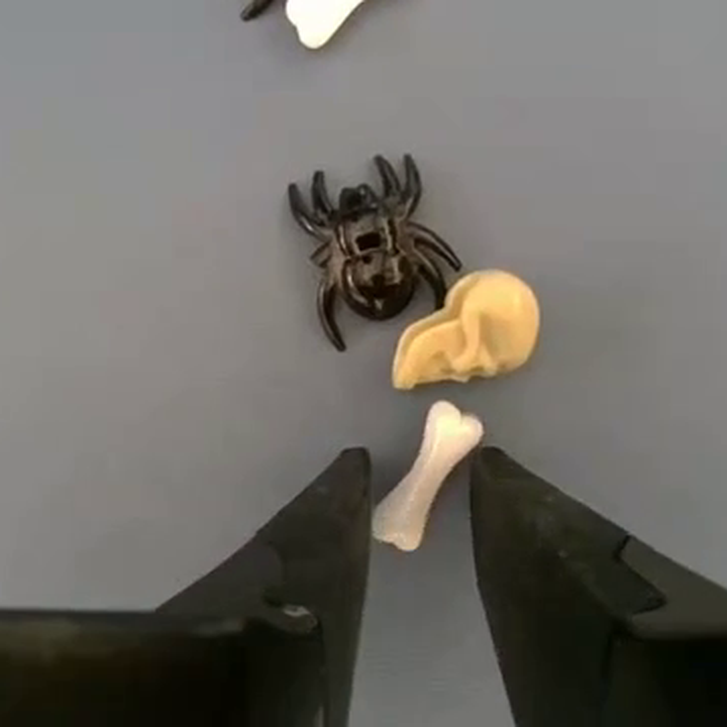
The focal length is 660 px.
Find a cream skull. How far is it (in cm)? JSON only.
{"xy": [473, 334], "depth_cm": 9.7}
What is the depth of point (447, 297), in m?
0.105
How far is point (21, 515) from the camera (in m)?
0.113
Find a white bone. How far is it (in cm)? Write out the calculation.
Position in the image: (425, 479)
Opposite edges: (389, 544), (462, 412)
Size in the image = √((462 − 389)² + (544 − 412)²) = 151 px
True size ≈ 2.5 cm
Distance from the camera = focal length × true size ÷ size in the image = 660 × 2.5 ÷ 151 = 10.9 cm
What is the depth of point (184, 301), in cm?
11.2
